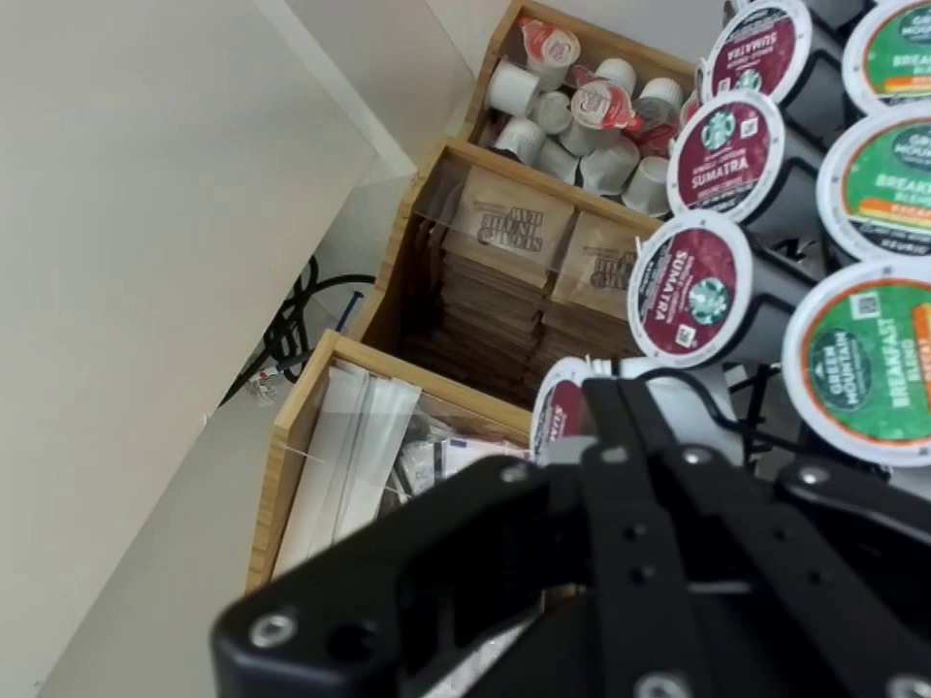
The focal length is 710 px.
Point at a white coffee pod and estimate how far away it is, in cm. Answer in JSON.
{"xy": [514, 83], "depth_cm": 45.5}
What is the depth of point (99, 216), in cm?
34.5
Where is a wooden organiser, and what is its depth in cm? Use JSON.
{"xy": [454, 403], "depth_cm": 33.7}
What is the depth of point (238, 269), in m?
0.402
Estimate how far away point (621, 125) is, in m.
0.439
